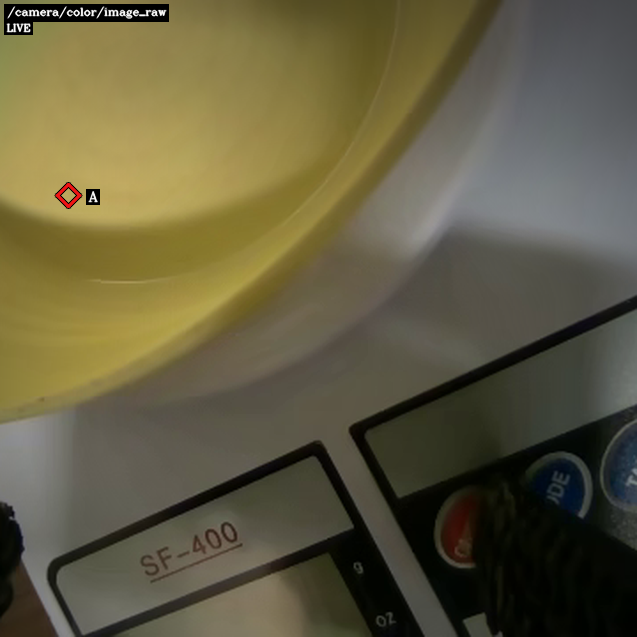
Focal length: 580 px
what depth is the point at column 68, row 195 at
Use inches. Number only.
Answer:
4.0
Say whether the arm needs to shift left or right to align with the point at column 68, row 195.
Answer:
left
